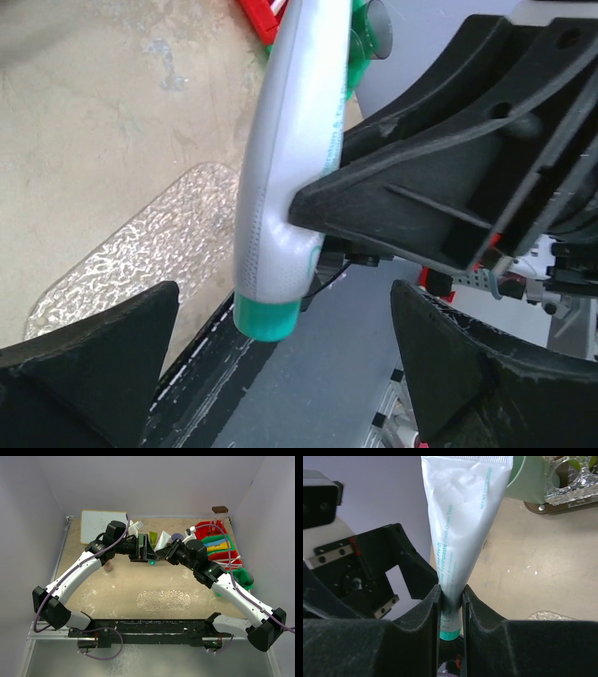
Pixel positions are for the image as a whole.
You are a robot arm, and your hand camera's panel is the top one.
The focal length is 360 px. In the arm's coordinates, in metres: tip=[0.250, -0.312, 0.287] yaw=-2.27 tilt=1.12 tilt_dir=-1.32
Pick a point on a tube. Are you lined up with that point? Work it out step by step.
Tube: at (280, 177)
Where the gripper would land if it went straight down: (56, 254)
Gap right in the picture ≈ -0.019 m (measured in the arm's xy plane; from this camera angle, the point appears right of the landing spot)
Gap up in the picture ≈ 0.041 m
Picture right, in the arm's axes = (cos(yaw), sin(yaw)) = (cos(-2.27), sin(-2.27)) = (-0.644, -0.765)
Picture up, in the arm's axes = (-sin(yaw), cos(yaw)) = (0.765, -0.644)
Move = gap right × picture right + gap up × picture up = -0.019 × (-0.644, -0.765) + 0.041 × (0.765, -0.644) = (0.044, -0.012) m
Target = tip + move = (0.250, -0.312) + (0.044, -0.012) = (0.294, -0.324) m
Length of the move = √(0.044² + (-0.012)²) = 0.046 m
Lined up (within 0.02 m)? 0.046 ≥ 0.02, so no
